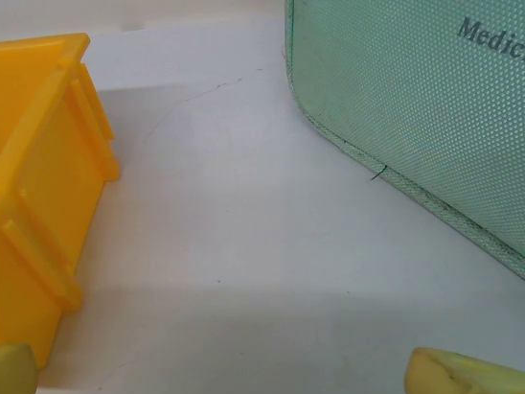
[request] left/right + up/down from the tool axis to the mint-green case at (410, 115)
Tell me briefly.
[reply] Shift 8.8 cm to the right and 4.2 cm up.
[request] left/right + up/down from the tool axis to the yellow bin at (8, 211)
Tell me briefly.
[reply] Shift 7.3 cm to the left and 2.0 cm up.
[request] At what distance from the camera does the yellow bin at (8, 211) appear? Tell me briefly.
[reply] Estimated at 12.8 cm.
[request] Given the gripper's current pointing direction, how far ahead of the fingertips is the mint-green case at (410, 115)? Tell me briefly.
[reply] I'd say 11.1 cm.
